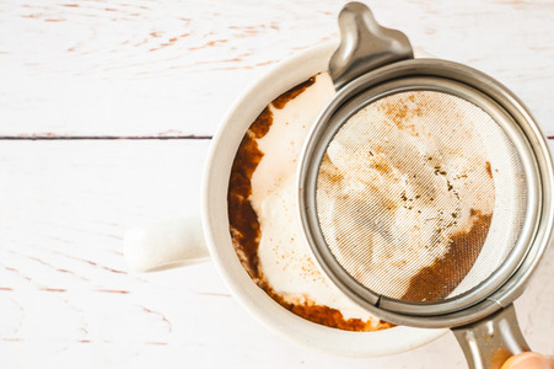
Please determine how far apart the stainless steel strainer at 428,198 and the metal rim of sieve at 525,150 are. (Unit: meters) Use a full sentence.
In the real scene, the stainless steel strainer at 428,198 and the metal rim of sieve at 525,150 are separated by 0.032 meters, point to point.
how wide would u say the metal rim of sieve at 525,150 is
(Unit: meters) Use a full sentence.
For the metal rim of sieve at 525,150, the width is 0.077 meters.
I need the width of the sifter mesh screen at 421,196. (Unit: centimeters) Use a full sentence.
Width-wise, the sifter mesh screen at 421,196 comes in at 6.3 centimeters.
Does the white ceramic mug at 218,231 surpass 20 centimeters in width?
no
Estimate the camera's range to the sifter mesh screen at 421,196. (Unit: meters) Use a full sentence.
The range from the camera to the sifter mesh screen at 421,196 is 0.239 meters.
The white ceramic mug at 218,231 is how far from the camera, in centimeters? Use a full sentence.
From the viewpoint of this photo, the white ceramic mug at 218,231 is 24.0 centimeters away.
